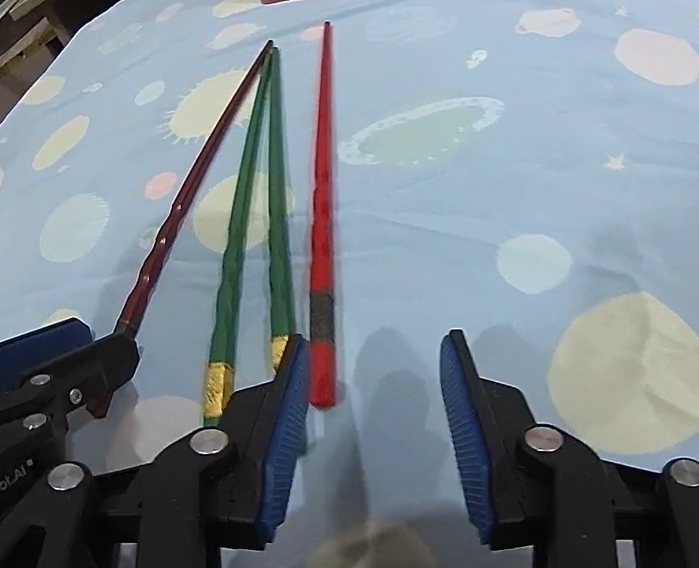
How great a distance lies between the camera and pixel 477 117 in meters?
0.196

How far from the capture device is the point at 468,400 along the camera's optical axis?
0.310ft

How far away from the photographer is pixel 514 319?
14.4 centimetres

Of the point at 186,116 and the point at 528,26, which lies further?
the point at 186,116

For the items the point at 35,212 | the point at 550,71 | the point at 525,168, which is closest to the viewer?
the point at 525,168

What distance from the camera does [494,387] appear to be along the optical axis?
97 mm

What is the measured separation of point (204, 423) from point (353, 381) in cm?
5.0

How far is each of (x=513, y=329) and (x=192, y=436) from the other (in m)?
0.099

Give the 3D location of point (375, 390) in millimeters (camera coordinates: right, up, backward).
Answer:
(7, -32, -145)

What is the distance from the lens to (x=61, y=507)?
0.204ft

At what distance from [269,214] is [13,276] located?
16.2 cm

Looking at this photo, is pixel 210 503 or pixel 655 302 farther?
pixel 655 302

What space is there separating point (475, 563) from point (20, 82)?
2.855ft

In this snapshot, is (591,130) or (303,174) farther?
(303,174)

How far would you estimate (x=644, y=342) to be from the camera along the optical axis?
127 mm

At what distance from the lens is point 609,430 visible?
117 mm

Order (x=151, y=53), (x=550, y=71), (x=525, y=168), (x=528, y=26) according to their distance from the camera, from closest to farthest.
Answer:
1. (x=525, y=168)
2. (x=550, y=71)
3. (x=528, y=26)
4. (x=151, y=53)

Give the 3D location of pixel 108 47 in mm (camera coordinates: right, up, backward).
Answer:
(-231, 214, -378)

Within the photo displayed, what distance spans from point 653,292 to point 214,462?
13.4cm

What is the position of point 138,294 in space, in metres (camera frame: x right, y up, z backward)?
(-0.089, -0.006, -0.192)

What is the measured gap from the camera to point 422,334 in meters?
0.150

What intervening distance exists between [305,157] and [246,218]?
39mm

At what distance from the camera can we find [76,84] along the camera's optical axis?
13.75 inches
